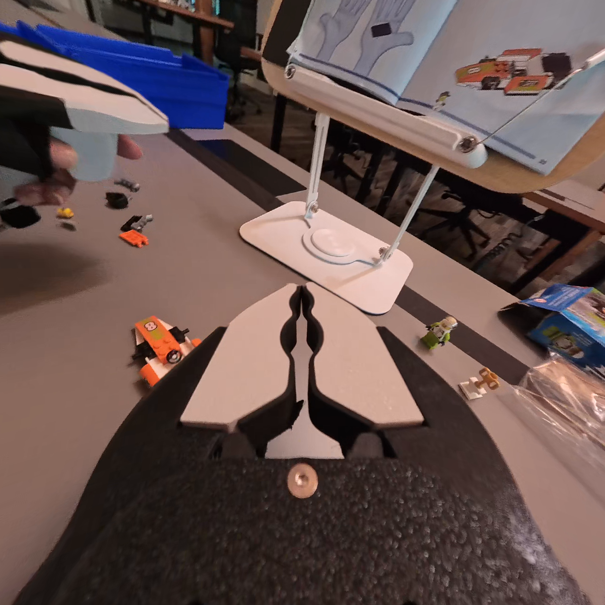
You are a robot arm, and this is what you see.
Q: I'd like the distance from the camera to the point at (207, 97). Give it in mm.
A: 549 mm.
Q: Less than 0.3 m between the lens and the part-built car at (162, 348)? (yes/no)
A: Yes.
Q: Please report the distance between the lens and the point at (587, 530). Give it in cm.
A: 18.8 cm.
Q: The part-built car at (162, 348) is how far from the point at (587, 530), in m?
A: 0.345 m.
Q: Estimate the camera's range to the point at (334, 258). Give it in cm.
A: 34.1 cm.
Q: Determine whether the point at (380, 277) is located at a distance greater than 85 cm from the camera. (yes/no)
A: No.
